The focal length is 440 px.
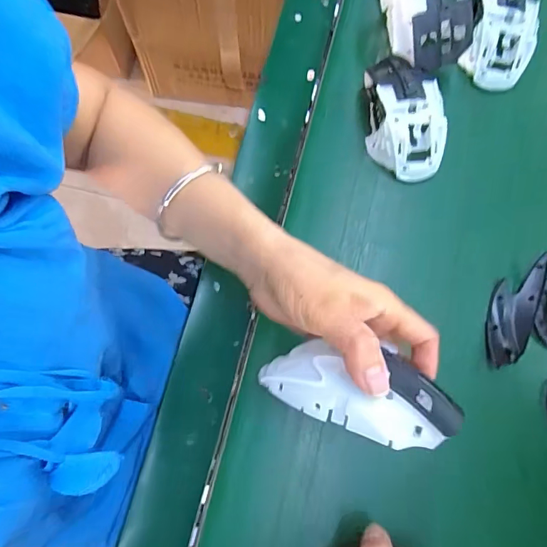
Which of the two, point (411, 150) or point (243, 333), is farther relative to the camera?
point (411, 150)

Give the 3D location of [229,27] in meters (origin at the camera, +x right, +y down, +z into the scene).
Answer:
(-0.099, -0.538, 0.987)

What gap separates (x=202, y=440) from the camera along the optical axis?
0.33 m

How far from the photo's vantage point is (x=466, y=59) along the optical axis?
0.42m

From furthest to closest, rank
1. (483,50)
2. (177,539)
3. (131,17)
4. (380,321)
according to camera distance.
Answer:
(131,17) → (483,50) → (177,539) → (380,321)

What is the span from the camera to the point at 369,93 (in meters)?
0.41

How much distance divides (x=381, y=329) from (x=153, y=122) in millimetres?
227

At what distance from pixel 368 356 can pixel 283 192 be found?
0.21 metres

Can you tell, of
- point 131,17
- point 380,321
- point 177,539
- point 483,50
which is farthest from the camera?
point 131,17

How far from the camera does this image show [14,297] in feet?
0.73

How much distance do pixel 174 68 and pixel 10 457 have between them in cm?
110.6

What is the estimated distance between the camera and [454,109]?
1.449ft

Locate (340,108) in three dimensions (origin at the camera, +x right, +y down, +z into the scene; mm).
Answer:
(62, -154, 421)

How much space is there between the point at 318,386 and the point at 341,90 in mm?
301

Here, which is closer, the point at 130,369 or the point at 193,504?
the point at 193,504

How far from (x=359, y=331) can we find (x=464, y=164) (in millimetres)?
310

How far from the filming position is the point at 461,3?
382mm

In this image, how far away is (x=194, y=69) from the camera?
1129 mm

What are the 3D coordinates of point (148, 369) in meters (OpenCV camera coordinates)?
(-0.132, 0.102, 0.454)

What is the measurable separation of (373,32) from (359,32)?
1.4 centimetres

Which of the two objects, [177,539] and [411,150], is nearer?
[177,539]

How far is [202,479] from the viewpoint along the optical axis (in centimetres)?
32.4

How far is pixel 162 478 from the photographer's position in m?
0.32
